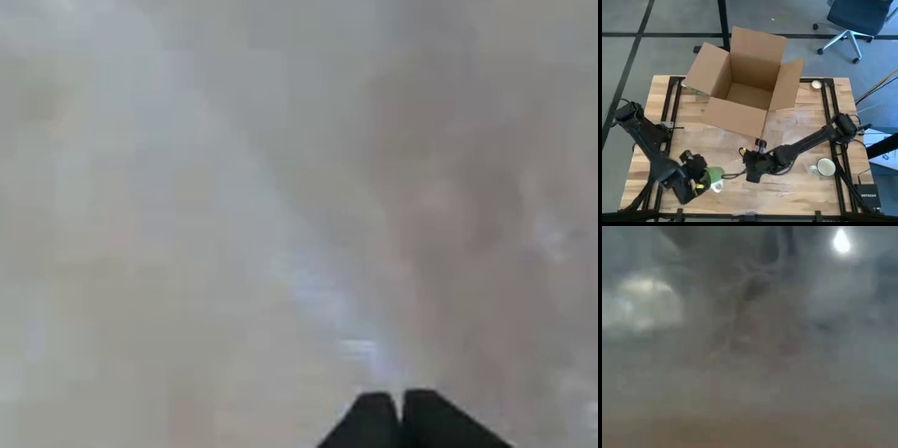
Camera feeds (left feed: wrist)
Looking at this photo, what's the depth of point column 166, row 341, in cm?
21.1 cm
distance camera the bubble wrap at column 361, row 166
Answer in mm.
235 mm
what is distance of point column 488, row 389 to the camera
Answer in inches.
8.3 in
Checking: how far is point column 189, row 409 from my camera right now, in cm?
20.4 cm
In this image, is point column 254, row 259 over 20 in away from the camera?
No
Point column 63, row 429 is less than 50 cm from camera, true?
Yes
